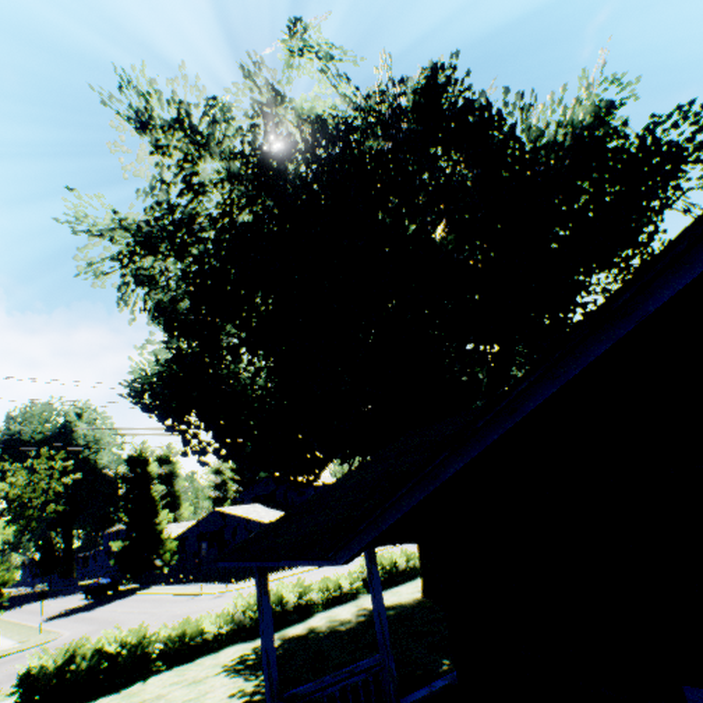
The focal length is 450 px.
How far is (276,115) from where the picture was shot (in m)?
18.9

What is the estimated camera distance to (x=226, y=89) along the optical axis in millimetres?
18467

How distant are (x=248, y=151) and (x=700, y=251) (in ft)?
64.1

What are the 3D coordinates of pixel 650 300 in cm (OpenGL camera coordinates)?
(173, 29, -256)

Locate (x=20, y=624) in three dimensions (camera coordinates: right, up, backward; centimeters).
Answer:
(-2482, -2051, -3310)

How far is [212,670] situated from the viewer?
13870 millimetres

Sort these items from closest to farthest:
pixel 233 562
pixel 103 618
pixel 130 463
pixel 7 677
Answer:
pixel 233 562 < pixel 7 677 < pixel 103 618 < pixel 130 463

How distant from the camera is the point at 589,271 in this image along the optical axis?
19.7m

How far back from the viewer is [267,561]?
261 inches

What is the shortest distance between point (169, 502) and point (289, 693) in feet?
254

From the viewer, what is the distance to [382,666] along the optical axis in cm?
879

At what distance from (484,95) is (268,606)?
19.1 metres

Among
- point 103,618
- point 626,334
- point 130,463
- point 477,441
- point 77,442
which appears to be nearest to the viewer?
point 626,334

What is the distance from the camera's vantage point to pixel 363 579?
915 inches

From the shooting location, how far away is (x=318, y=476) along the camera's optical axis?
18085mm

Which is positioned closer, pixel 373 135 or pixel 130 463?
pixel 373 135

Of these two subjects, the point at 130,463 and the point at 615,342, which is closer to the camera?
the point at 615,342

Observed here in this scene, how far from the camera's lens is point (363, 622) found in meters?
16.4

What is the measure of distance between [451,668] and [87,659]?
11510 millimetres

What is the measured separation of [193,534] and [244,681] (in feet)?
135

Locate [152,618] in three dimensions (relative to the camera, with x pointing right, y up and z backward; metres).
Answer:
(-11.57, -15.62, -25.61)

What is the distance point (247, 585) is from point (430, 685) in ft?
88.3

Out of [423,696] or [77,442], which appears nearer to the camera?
[423,696]
